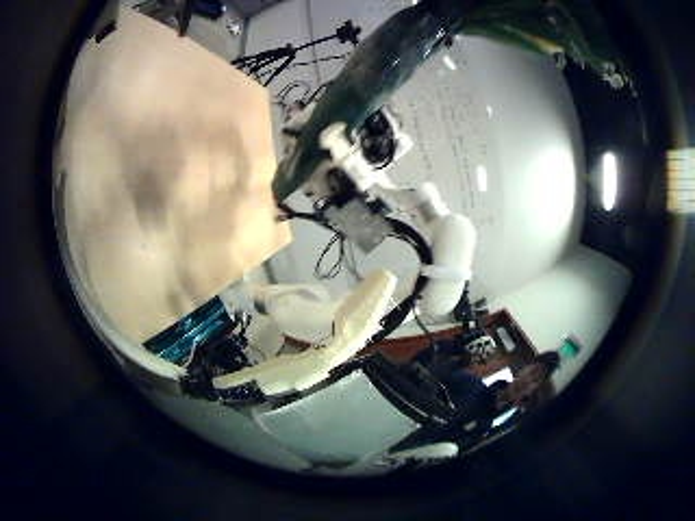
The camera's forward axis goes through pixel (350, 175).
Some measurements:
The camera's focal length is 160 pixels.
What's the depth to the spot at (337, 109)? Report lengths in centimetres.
12.1 cm
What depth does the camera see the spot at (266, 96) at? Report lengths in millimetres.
774 mm
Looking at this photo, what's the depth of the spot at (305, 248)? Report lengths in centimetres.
125.9 cm
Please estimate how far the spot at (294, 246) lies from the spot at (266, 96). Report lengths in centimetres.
113.3 cm
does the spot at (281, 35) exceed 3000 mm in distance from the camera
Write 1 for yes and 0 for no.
0
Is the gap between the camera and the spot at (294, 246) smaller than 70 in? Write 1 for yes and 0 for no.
1
